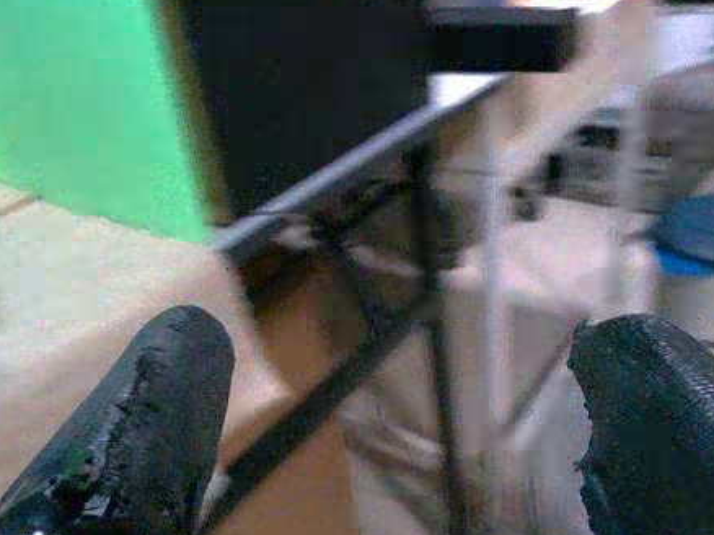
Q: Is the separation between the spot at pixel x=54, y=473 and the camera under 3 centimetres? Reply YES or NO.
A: NO
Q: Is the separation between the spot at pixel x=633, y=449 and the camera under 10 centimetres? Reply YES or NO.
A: YES
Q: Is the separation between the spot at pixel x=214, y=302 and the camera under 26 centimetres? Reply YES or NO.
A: NO
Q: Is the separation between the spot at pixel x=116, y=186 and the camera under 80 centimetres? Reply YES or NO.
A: YES
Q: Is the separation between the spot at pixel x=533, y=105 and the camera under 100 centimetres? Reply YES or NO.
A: YES
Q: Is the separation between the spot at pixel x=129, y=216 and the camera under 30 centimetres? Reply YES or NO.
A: NO
